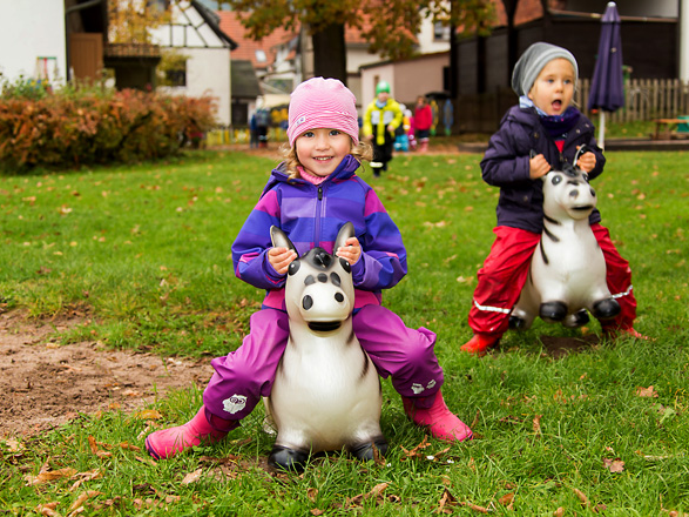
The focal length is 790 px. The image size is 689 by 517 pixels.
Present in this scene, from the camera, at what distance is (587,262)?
4.14 meters

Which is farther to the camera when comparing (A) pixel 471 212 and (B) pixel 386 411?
(A) pixel 471 212

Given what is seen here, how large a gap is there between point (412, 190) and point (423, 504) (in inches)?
364

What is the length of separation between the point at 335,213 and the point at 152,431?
4.06 ft

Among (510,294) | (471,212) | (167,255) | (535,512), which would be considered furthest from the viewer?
(471,212)

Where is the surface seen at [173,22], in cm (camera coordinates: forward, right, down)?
(3974, -858, -1179)

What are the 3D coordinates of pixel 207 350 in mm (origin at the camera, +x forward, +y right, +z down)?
(4689, -812, 545)

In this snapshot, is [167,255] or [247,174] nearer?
[167,255]

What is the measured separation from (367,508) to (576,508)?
0.70 meters

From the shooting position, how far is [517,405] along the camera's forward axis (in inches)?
141

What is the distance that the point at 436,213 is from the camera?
374 inches

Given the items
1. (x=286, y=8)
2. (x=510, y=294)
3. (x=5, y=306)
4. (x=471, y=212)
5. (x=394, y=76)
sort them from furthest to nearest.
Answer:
(x=394, y=76)
(x=286, y=8)
(x=471, y=212)
(x=5, y=306)
(x=510, y=294)

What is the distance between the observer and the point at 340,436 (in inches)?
115

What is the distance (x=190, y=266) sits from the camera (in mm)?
6605

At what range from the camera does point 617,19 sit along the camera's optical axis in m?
9.03

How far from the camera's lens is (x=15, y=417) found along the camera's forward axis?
3.60 metres

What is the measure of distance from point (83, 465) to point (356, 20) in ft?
57.9

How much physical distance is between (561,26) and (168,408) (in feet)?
70.4

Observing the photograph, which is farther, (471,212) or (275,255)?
(471,212)

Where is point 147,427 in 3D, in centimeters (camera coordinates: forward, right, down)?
(343, -85, 73)

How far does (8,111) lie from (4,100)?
1.80ft

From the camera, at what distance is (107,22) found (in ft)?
100

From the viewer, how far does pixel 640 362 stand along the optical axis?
4.03 m
